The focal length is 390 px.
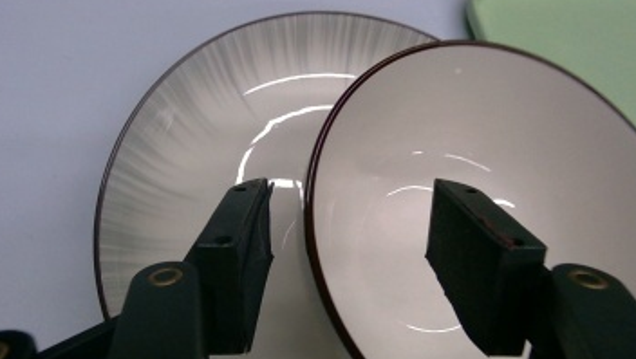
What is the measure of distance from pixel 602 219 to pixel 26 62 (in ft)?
0.783

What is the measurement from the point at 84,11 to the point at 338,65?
0.402 ft

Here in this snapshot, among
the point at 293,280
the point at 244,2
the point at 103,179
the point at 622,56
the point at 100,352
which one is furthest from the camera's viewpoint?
the point at 622,56

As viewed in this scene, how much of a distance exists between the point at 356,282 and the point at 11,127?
154mm

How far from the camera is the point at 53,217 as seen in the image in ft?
0.489

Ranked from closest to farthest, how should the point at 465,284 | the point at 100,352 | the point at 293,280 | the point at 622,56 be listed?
1. the point at 100,352
2. the point at 465,284
3. the point at 293,280
4. the point at 622,56

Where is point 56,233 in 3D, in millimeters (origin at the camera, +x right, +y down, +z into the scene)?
(-100, 21, 147)

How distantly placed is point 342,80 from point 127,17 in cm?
10.7

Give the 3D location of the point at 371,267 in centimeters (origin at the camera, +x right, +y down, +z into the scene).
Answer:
(2.2, 3.6, 15.8)

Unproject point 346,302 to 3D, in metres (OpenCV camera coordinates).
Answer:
(0.011, 0.048, 0.150)

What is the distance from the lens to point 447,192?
3.74 inches

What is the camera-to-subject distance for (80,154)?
6.28 inches

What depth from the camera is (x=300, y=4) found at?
211 mm

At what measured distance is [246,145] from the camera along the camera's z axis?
168mm

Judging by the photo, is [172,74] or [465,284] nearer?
[465,284]

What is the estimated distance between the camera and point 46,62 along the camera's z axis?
171mm

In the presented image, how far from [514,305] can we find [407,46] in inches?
5.39

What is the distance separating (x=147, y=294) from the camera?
0.064 m

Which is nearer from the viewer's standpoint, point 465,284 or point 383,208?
point 465,284

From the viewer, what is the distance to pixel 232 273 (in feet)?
0.237

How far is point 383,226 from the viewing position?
6.52 inches

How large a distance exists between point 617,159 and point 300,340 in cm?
12.8

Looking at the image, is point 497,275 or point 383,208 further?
point 383,208
